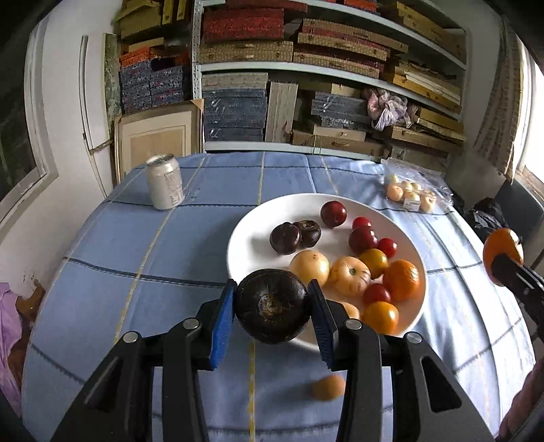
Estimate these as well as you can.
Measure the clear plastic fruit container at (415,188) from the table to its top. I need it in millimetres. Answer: Approximately 69 millimetres.
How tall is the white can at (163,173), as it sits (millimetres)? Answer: Approximately 84 millimetres.
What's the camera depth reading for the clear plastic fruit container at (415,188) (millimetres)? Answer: Approximately 403 millimetres.
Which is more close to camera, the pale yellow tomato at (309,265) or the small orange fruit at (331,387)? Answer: The small orange fruit.
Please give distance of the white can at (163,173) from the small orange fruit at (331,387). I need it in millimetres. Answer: Approximately 358 millimetres.
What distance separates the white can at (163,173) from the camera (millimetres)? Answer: Approximately 297 millimetres.
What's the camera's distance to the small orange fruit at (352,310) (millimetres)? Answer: Approximately 174 millimetres.
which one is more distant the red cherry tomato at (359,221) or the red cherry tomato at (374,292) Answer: The red cherry tomato at (359,221).
